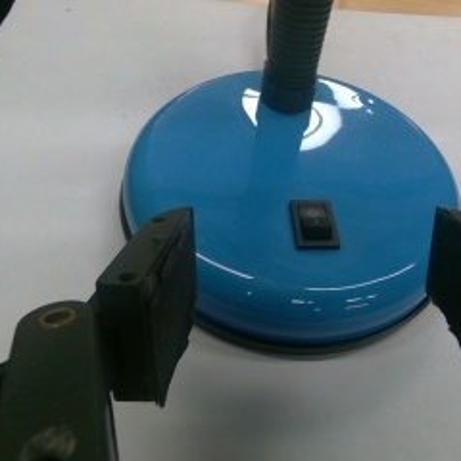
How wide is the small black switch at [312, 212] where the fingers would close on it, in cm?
1.4 cm.
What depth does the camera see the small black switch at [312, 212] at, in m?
0.149 m.
